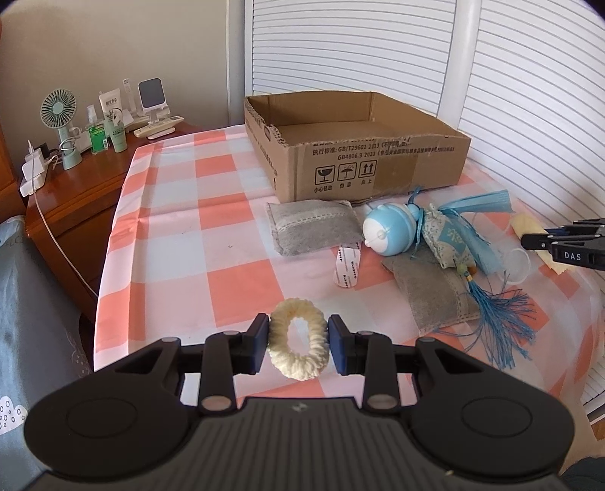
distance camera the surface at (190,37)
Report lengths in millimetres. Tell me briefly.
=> The camera sees the surface at (190,37) at a depth of 689 mm.
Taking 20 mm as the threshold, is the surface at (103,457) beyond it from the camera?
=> yes
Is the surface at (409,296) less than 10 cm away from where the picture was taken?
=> no
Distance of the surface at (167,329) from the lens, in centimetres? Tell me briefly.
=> The distance between the lens and the surface at (167,329) is 18.7 cm.
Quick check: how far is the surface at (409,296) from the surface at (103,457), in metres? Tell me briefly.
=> The real-world distance between the surface at (409,296) and the surface at (103,457) is approximately 0.209 m.
